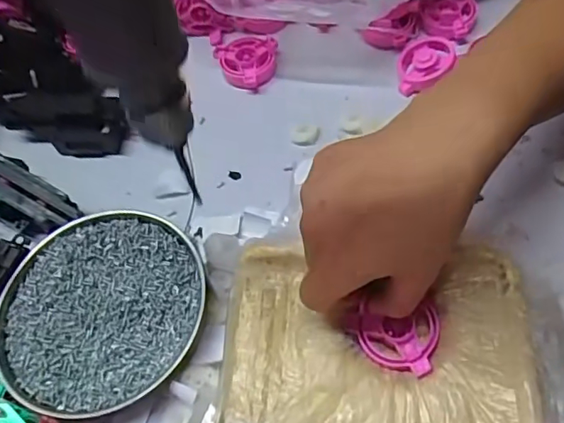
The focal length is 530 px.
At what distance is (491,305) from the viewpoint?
30.6cm

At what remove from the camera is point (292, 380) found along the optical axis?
0.990 feet

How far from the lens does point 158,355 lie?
0.34m

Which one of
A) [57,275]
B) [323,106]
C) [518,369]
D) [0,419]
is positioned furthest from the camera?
[323,106]

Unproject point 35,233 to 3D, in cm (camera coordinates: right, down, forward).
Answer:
(-18.5, 1.7, 40.9)

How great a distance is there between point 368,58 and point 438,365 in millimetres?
272

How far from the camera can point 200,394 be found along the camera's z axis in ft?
1.03

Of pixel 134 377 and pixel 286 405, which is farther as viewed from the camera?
pixel 134 377

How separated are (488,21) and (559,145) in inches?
5.72

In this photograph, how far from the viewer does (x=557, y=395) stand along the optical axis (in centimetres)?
27.3

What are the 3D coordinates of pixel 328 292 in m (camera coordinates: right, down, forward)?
(0.025, 0.043, 0.278)

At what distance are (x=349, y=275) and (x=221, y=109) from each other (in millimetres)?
231

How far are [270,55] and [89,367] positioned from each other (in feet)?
0.93

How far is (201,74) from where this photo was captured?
457mm

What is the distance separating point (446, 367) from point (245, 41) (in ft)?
1.04

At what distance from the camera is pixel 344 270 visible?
0.26 m

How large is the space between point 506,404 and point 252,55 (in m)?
0.33

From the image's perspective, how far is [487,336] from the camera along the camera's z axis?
29.6 cm

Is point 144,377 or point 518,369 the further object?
point 144,377

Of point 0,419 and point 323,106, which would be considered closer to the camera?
point 0,419

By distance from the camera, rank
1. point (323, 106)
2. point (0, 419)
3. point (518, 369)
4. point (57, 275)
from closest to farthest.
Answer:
point (518, 369) < point (0, 419) < point (57, 275) < point (323, 106)

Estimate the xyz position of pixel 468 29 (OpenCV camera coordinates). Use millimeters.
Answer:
(163, -159, 451)

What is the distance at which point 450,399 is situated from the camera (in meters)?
0.28
